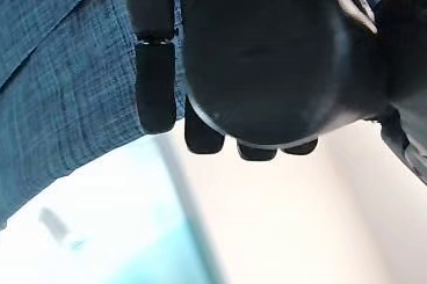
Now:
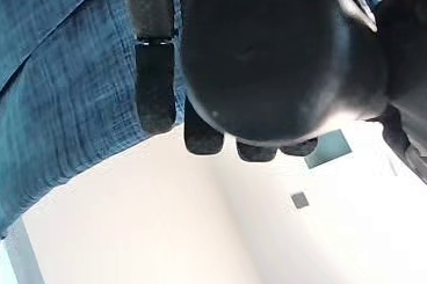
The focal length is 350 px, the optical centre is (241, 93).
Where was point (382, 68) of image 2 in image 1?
on the gripper
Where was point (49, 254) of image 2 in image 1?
[191, 172]
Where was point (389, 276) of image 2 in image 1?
out of view
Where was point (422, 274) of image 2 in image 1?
out of view
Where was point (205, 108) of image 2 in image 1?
on the gripper
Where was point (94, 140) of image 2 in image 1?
moved
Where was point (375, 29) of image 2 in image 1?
on the gripper
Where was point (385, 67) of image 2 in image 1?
on the gripper
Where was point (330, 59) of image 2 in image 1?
on the gripper
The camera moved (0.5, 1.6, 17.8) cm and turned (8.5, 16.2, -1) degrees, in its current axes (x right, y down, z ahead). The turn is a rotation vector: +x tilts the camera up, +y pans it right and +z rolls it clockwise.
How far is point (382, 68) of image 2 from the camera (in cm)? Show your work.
In image 1: it moves with the camera, so can't triangulate
Estimated depth ≈ 7.2 cm
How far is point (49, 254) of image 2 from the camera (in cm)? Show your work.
In image 1: (191, 172)
Lens distortion: small
With the camera's turn undone = (191, 172) rotated by (-8.5, -16.2, 1) degrees = (75, 237)
Shift in x = 75 - 49 = 26 px
Pixels from centre = 75 - 241 = -166 px
Depth = (focal length × move right - pixels from centre × move ahead) / shift = (350 × 0.5 - (-166) × 17.8) / 26 = (175 - (-2954.8)) / 26 = 3129.8 / 26 = 120.4 cm
